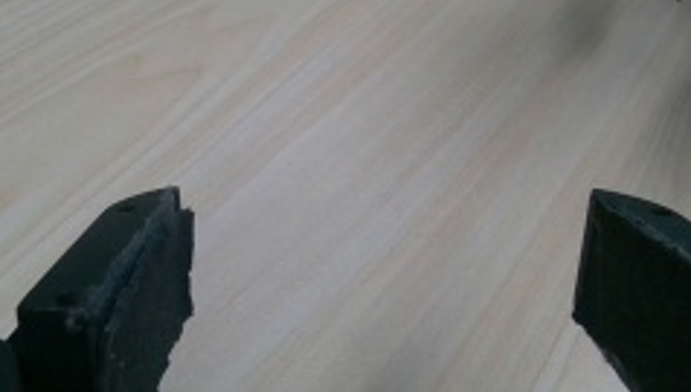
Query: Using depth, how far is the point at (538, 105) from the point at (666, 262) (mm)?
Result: 166 millimetres
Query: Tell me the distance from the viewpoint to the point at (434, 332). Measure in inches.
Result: 7.1 inches
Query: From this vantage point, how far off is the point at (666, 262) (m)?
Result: 0.083 metres
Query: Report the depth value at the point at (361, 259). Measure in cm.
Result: 19.1 centimetres
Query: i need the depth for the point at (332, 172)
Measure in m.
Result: 0.209 metres
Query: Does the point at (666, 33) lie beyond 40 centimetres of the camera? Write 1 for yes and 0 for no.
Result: 0
